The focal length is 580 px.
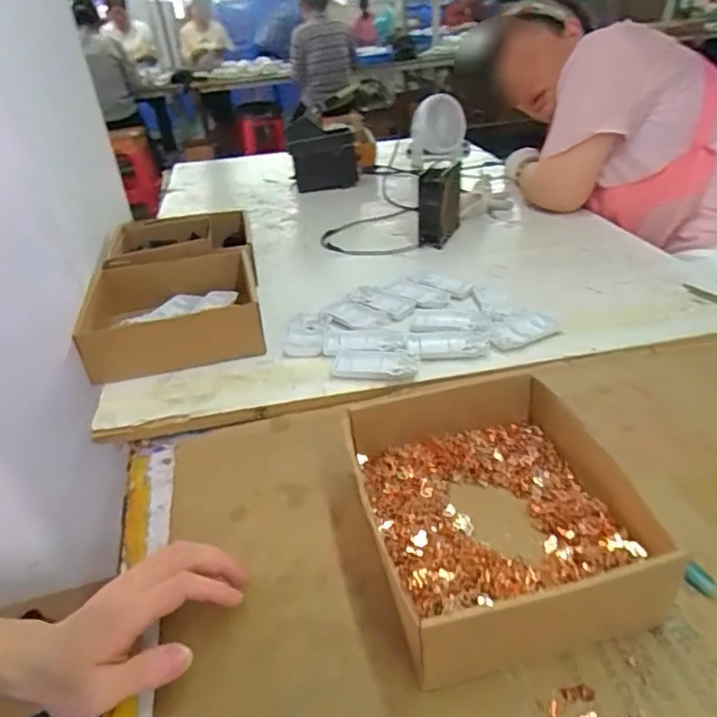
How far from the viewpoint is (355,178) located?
1248 millimetres

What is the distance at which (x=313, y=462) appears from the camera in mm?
552

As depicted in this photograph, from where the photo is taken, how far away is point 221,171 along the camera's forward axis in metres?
1.427

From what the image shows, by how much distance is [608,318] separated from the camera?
0.726 metres

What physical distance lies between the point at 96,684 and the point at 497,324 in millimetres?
545

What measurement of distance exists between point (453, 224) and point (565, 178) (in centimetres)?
28.5

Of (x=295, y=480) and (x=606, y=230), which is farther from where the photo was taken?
(x=606, y=230)

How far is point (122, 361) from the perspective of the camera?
2.132 feet

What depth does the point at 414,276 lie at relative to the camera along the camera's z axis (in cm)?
84.2

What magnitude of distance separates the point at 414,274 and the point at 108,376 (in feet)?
1.441

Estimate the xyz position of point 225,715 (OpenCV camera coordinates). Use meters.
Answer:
(-0.084, 0.225, 0.364)

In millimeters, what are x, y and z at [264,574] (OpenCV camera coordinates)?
(-73, 169, 451)

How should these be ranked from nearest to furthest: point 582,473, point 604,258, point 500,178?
point 582,473 < point 604,258 < point 500,178

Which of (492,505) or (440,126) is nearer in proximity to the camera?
(492,505)

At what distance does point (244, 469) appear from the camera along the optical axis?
0.562 meters

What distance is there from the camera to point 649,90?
40.71 inches

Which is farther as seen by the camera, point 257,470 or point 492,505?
point 257,470

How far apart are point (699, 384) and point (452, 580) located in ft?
1.238

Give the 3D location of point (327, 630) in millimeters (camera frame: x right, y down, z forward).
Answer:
(-22, 189, 400)

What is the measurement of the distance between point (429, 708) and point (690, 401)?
1.326 ft

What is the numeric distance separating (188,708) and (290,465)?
0.742 ft

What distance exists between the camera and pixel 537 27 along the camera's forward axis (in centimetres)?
107.2

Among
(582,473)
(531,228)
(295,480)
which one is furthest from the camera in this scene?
(531,228)
